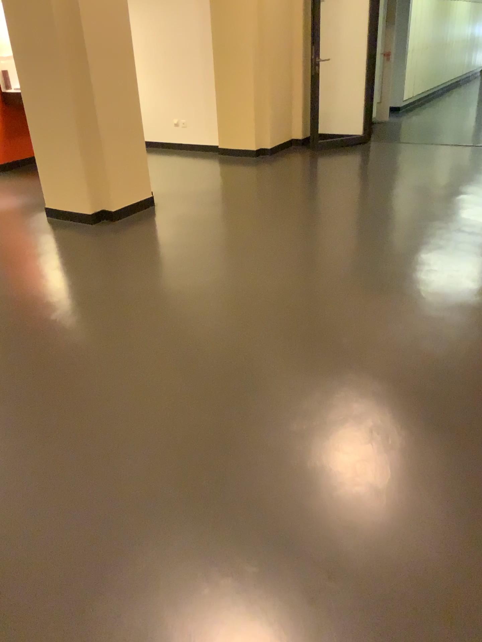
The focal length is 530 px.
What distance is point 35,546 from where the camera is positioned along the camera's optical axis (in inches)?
65.6

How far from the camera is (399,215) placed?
14.4ft

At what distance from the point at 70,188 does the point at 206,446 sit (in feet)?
10.7

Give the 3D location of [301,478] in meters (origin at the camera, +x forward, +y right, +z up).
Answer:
(1.87, 0.22, -0.58)

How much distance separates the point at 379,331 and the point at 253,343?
2.17 ft

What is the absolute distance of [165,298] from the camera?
127 inches

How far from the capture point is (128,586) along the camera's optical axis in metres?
1.53

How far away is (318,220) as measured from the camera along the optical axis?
14.4ft

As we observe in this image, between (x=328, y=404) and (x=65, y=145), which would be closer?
(x=328, y=404)

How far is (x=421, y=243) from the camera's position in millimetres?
3830

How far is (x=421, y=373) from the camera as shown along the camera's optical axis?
2396 mm

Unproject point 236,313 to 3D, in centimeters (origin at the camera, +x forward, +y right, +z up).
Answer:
(302, -2, 0)

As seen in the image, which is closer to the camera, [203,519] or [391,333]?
[203,519]

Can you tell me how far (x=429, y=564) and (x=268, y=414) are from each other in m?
0.85

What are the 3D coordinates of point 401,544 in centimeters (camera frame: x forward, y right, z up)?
(162, 49, -70)

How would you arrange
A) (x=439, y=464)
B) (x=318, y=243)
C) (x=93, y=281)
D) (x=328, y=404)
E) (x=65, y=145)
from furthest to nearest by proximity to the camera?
(x=65, y=145), (x=318, y=243), (x=93, y=281), (x=328, y=404), (x=439, y=464)

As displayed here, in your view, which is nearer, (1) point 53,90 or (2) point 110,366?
(2) point 110,366

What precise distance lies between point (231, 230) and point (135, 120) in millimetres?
1370

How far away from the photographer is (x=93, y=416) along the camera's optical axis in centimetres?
225

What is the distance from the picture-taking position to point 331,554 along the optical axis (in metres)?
1.60

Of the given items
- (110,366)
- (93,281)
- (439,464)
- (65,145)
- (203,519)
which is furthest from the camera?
(65,145)

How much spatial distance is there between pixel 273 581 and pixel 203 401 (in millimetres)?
909

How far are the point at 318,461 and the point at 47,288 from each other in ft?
7.46
